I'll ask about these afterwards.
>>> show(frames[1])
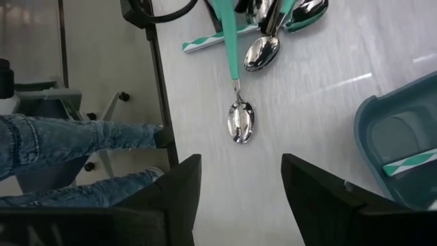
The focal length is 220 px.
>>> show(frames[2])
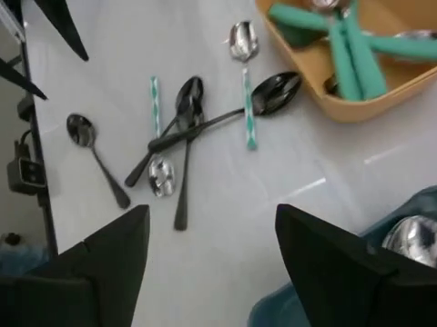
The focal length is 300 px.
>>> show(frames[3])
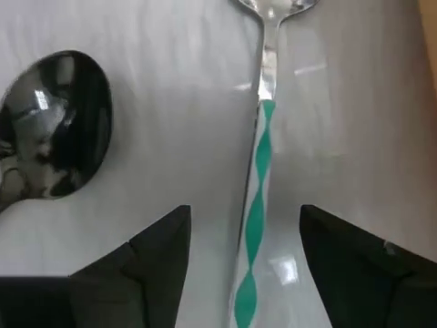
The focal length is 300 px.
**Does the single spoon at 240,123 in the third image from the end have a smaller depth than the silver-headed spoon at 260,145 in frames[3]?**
No.

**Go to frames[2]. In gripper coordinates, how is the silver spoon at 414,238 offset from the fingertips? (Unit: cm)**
17.9 centimeters right, then 8.6 centimeters down, then 10.8 centimeters forward.

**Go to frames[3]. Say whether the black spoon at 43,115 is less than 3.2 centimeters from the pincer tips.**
No.

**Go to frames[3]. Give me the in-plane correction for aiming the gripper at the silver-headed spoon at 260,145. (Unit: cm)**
0.6 centimeters right, then 2.4 centimeters up.

